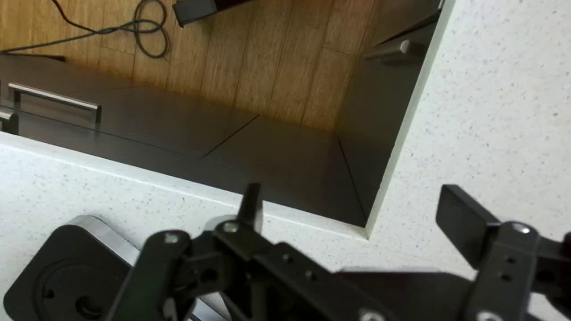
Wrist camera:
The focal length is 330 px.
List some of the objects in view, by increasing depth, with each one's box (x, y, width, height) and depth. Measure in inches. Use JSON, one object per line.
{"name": "black and silver device", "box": [4, 215, 220, 106], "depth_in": 15.2}
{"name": "dark brown cabinet", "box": [0, 55, 365, 171], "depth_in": 26.6}

